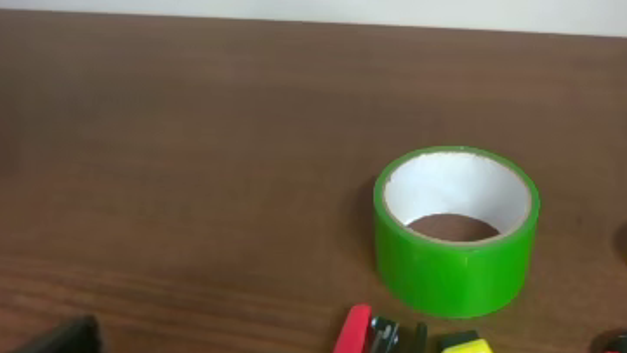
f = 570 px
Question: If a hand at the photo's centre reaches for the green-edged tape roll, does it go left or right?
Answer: right

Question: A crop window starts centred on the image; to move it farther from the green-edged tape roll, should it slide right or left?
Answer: left

